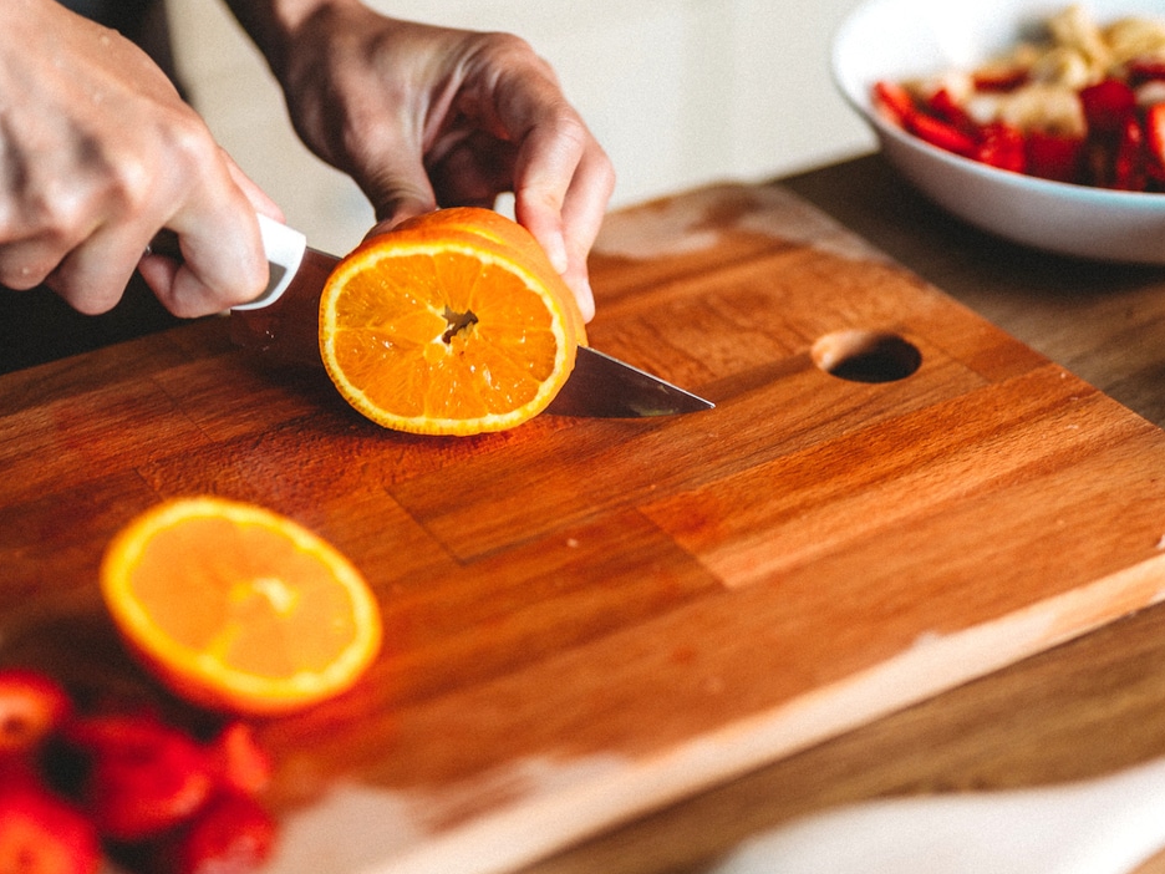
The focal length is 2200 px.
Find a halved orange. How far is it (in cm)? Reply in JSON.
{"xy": [238, 605], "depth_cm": 54.8}
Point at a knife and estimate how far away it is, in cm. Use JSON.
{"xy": [299, 318], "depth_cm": 68.5}
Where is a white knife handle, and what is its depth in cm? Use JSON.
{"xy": [271, 230], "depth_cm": 65.2}
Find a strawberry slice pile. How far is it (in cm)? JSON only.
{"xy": [49, 792], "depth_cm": 51.1}
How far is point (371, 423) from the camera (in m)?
0.670
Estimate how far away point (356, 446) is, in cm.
65.7
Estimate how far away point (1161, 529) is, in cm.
61.0
